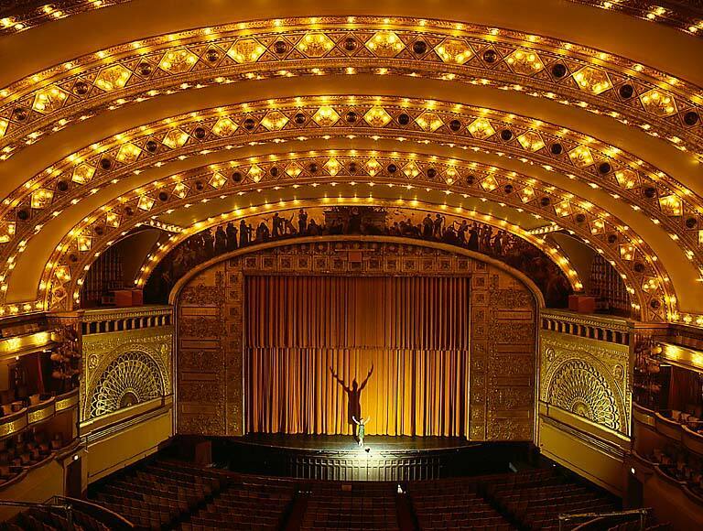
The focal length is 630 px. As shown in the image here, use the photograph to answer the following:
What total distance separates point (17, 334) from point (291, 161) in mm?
8146

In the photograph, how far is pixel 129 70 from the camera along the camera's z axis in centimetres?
984

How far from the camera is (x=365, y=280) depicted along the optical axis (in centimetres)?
2247

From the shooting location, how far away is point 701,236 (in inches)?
517

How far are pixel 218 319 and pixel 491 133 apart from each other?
1311cm

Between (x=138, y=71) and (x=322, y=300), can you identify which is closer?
(x=138, y=71)

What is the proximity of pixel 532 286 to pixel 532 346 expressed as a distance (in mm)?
2135

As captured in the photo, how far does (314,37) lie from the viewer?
941 centimetres

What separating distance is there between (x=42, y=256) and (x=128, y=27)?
9989mm

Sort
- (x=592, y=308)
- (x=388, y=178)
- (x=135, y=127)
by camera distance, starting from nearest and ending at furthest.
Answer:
1. (x=135, y=127)
2. (x=388, y=178)
3. (x=592, y=308)

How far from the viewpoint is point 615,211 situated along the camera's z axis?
51.1 ft

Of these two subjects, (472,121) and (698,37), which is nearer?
(698,37)

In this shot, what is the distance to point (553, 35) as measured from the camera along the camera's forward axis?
8586mm

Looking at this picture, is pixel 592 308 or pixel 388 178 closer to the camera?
pixel 388 178

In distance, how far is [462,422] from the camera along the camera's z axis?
74.1 feet

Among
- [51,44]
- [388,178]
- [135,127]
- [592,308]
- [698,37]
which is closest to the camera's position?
[698,37]

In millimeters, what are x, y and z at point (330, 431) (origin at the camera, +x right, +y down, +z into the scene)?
(-757, 6109, 23016)

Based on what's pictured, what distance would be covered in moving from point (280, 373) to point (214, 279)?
419cm

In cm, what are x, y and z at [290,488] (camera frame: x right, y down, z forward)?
(-174, 639, 1794)

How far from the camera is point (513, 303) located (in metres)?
21.8

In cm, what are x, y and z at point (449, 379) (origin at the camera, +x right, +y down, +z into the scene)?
(355, 411, 2258)

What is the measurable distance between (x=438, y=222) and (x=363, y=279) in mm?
3409

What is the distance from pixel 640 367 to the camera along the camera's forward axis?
53.6 feet
